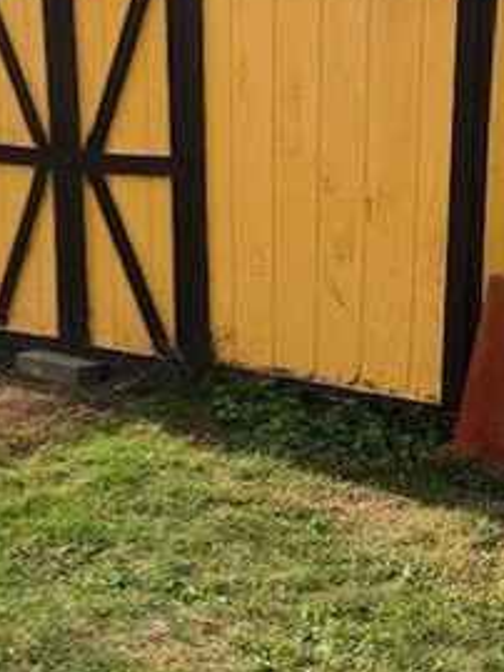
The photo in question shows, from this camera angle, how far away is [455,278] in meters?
5.62

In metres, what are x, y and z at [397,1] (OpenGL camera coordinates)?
(0.59, 1.35, -5.58)

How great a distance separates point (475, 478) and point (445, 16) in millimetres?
1815

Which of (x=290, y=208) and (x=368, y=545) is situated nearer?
(x=368, y=545)

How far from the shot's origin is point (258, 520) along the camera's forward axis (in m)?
4.96

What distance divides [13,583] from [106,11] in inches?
120

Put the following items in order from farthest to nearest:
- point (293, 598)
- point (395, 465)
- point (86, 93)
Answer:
1. point (86, 93)
2. point (395, 465)
3. point (293, 598)

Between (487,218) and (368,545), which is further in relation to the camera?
(487,218)

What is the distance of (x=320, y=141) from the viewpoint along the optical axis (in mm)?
5901

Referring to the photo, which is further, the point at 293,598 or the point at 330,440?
the point at 330,440

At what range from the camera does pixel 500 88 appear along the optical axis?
5.72 m

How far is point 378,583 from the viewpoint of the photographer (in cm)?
447

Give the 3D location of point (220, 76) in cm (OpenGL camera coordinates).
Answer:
(-14, 115, -612)

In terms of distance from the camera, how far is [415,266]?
574 centimetres

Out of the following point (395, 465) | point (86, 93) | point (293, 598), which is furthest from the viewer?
point (86, 93)

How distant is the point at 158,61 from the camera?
20.6ft

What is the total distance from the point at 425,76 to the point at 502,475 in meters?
1.62

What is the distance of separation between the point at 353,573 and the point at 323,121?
2.15 metres

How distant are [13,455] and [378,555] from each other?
1703 mm

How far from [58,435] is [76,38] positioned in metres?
1.95

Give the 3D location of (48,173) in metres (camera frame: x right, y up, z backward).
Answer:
(-1.01, 0.80, -6.78)

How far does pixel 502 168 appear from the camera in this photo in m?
5.82

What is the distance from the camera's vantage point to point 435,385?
5.74m
